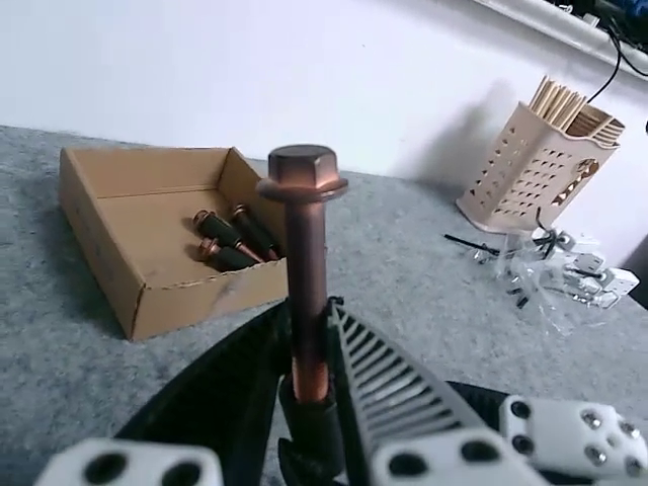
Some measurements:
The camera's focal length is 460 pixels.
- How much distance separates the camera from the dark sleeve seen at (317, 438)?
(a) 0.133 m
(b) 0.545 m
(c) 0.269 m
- (a)
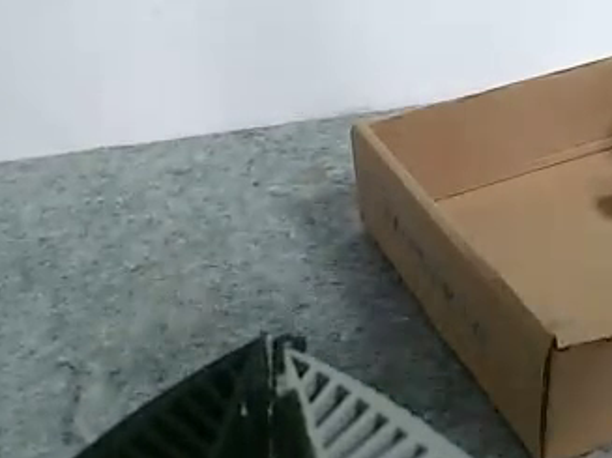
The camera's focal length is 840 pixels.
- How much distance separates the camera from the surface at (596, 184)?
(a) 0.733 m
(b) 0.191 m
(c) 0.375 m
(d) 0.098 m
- (c)
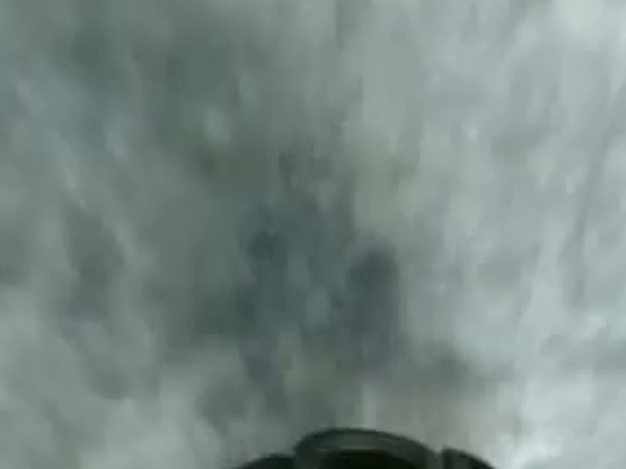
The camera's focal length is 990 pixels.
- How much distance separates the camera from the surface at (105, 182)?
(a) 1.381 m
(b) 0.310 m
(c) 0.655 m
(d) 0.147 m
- (d)
